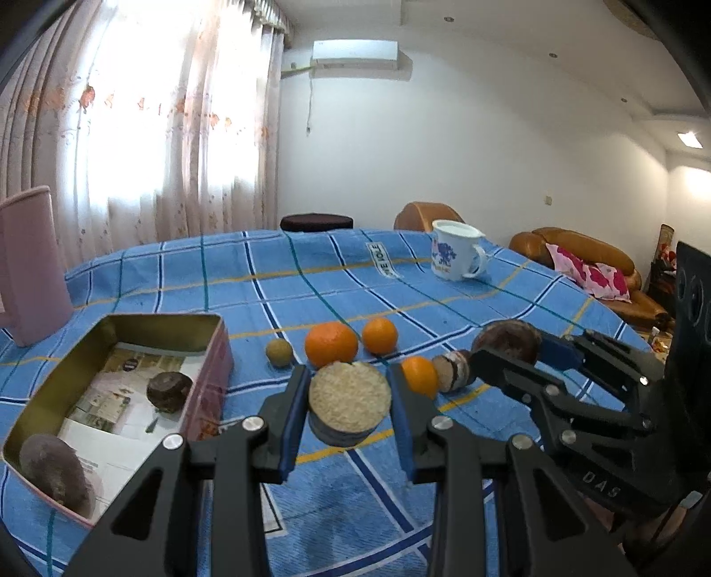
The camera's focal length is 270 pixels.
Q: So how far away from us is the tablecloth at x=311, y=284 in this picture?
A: 40.7 cm
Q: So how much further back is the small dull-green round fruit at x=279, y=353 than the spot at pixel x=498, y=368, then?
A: 11.1 cm
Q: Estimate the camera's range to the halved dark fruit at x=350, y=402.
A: 10.0 cm
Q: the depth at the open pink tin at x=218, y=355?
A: 18.8 cm
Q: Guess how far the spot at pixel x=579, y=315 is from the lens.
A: 31.5 cm
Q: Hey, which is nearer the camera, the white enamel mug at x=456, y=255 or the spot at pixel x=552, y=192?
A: the white enamel mug at x=456, y=255
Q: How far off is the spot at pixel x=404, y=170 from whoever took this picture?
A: 227.9 cm
